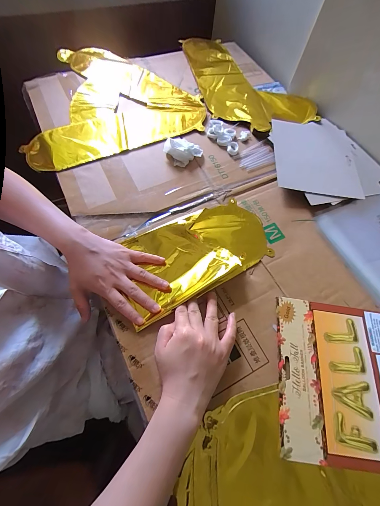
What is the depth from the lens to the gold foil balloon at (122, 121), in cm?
53.6
